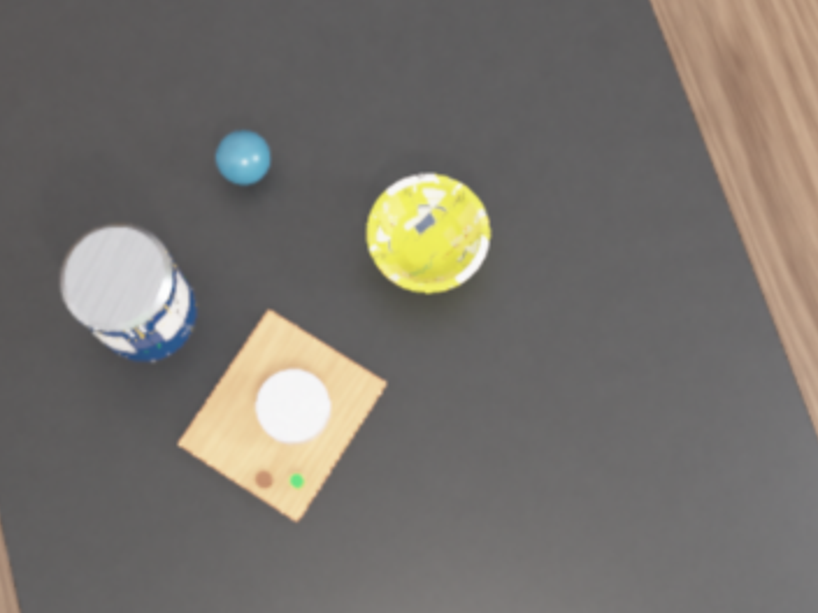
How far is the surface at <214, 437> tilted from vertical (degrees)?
Around 90°.

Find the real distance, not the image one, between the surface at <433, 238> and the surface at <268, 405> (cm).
Around 18 centimetres.

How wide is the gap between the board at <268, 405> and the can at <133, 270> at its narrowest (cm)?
Around 4 centimetres.

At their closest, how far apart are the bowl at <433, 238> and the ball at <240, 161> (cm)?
Around 9 centimetres.

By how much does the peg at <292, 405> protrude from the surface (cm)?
Around 2 centimetres.

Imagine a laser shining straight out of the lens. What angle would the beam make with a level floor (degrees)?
Around 76°.

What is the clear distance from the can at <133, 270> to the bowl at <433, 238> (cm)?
Around 13 centimetres.

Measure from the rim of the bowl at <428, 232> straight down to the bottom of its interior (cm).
Around 4 centimetres.

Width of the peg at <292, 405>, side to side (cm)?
Around 5 centimetres.

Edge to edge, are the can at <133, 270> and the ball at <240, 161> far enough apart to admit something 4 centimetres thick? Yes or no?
Yes.

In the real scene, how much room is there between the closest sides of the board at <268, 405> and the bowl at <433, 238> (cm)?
Around 7 centimetres.

